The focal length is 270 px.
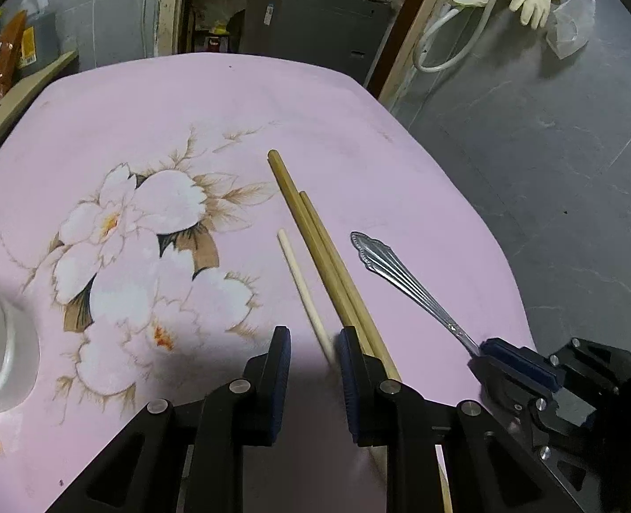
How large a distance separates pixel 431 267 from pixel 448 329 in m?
0.04

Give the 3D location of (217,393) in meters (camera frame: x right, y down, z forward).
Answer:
(-0.030, 0.042, 0.072)

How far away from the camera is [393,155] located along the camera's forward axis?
0.23 m

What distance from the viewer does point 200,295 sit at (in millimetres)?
119

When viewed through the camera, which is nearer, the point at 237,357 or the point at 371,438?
the point at 371,438

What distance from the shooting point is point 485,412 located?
0.06m

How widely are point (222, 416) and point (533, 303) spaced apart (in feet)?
2.67

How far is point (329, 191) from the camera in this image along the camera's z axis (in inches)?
7.02

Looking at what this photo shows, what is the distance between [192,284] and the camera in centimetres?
12.0

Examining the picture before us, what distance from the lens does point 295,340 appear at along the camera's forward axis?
0.400 feet

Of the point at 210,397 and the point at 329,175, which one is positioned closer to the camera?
the point at 210,397

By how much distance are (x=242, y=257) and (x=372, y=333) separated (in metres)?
0.08

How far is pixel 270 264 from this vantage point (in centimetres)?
14.0

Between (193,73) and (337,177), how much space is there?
214mm

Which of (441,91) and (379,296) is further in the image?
(441,91)

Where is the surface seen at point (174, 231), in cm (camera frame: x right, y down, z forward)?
(-7.5, -1.4, 13.1)

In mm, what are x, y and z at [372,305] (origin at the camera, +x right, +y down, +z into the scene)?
(30, 26, 141)

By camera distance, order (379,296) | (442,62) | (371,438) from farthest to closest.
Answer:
(442,62) > (379,296) > (371,438)

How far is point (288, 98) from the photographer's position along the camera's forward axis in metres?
0.24

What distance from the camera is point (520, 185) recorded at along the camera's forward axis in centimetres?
55.9

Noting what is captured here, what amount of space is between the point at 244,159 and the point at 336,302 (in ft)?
0.38

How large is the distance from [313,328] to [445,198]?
16.6cm

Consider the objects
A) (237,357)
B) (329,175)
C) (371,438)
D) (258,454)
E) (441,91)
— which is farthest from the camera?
(441,91)
